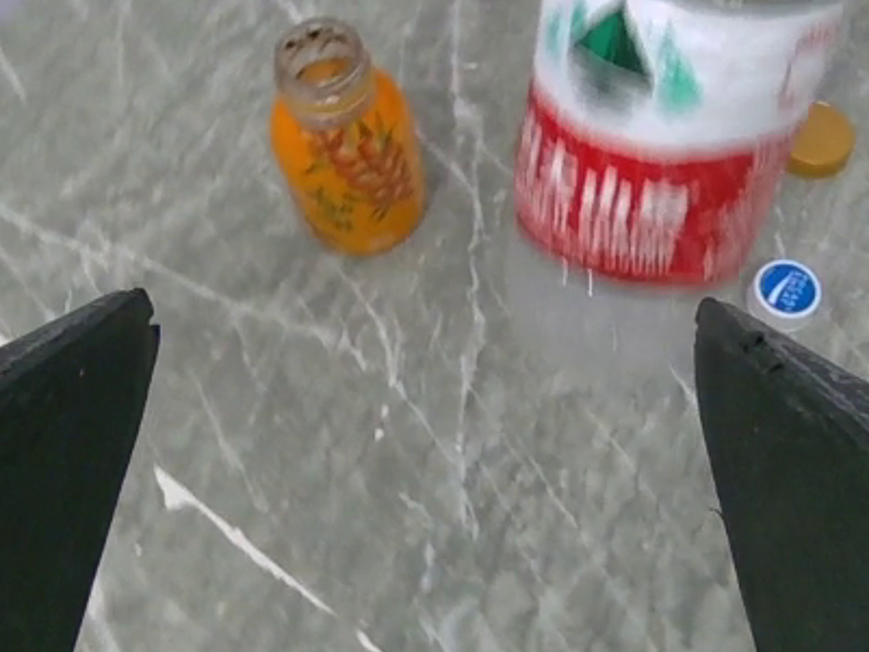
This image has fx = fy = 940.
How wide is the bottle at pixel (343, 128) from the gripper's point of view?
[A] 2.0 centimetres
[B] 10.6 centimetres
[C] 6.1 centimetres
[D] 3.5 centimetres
[C] 6.1 centimetres
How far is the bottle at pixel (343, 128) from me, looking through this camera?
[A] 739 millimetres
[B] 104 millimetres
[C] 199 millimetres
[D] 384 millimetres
[D] 384 millimetres
